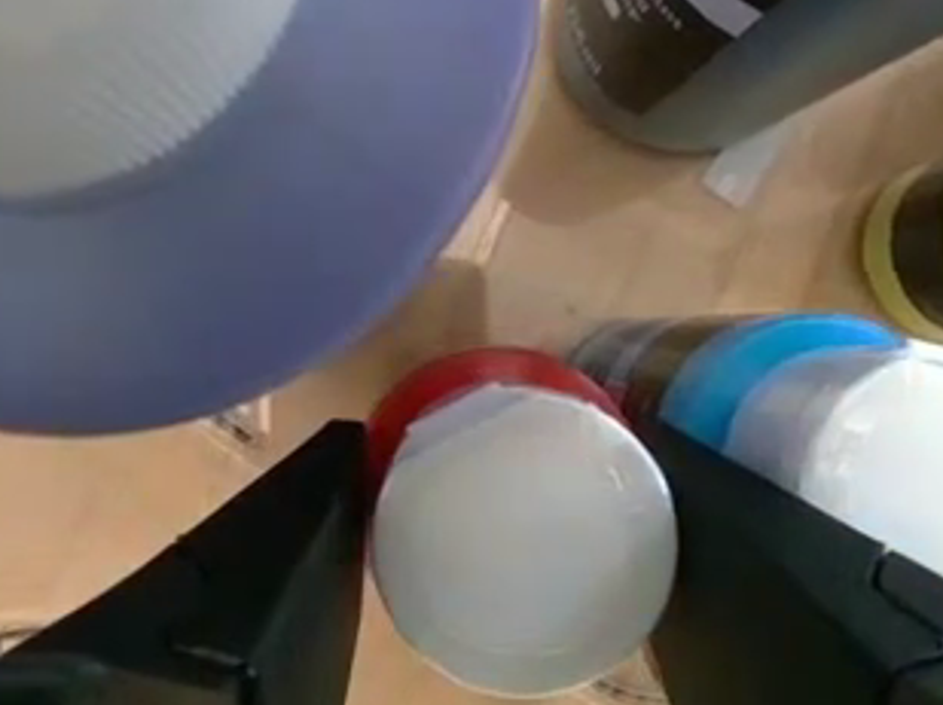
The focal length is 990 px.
(1) What width must the gripper clear to close on the white cap at x=526, y=529? Round it. Answer in a sentence.
Solution: The width of the white cap at x=526, y=529 is 3 centimeters.
